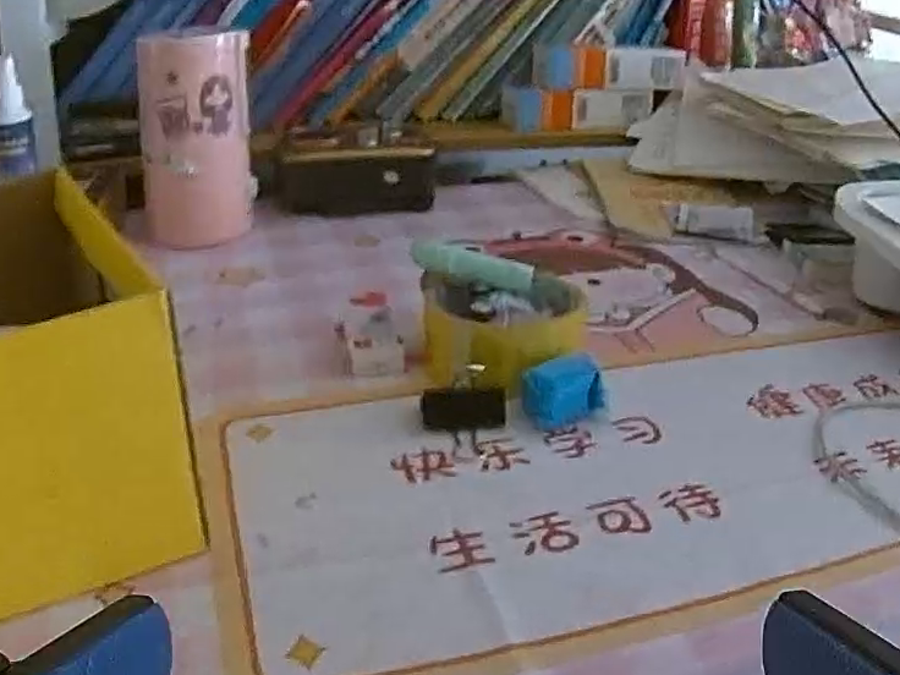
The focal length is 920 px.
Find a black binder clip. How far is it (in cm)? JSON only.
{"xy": [462, 406], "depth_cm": 44.6}
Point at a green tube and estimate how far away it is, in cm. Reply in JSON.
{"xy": [478, 270], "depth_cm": 49.3}
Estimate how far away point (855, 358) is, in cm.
52.9
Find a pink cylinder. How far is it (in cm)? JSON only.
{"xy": [196, 137], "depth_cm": 62.4}
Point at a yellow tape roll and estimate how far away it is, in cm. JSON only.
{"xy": [503, 339], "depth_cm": 46.2}
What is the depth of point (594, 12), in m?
0.86
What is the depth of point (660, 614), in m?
0.34
